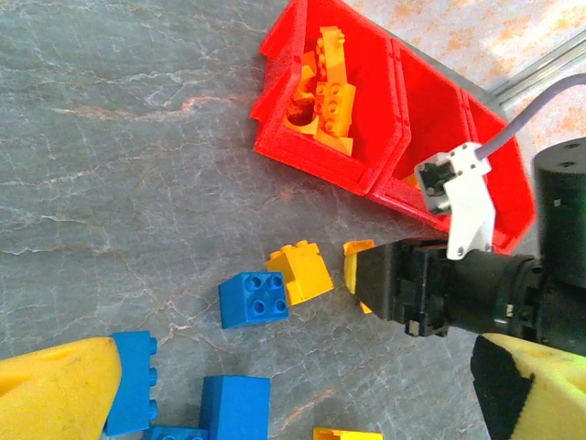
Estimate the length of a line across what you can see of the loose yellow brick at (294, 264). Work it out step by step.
Physical span ≈ 4.4 cm
Opposite edges: (286, 245), (309, 298)
Span in the image = √((309 - 286)² + (298 - 245)²) = 58 px
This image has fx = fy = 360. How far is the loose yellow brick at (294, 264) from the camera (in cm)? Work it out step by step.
Distance = focal length · physical span / span in the image = 360 · 4.4 / 58 = 27.3 cm
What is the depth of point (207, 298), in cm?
25.3
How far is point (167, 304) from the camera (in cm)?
23.7
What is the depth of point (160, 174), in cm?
26.8
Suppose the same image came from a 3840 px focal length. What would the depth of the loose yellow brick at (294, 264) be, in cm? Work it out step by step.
Distance = focal length · physical span / span in the image = 3840 · 4.4 / 58 = 291.3 cm
